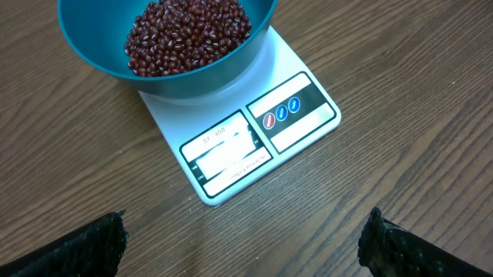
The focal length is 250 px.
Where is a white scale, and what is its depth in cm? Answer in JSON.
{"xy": [235, 130], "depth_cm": 23.2}
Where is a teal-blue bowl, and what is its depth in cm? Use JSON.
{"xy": [96, 20], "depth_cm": 21.3}
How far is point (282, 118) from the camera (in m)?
0.234
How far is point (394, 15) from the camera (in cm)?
28.4
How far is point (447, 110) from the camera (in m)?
0.245
